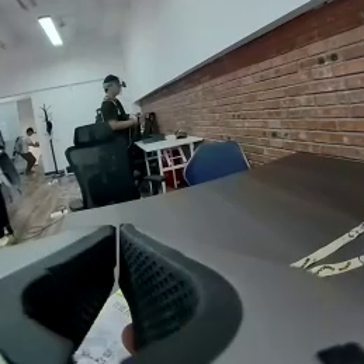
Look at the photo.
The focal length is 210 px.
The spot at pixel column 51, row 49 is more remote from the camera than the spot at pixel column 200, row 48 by 8.0 feet.
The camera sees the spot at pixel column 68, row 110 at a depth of 15.5 feet.
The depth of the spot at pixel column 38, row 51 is 13.0 feet.
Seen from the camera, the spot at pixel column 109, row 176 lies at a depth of 5.9 feet.
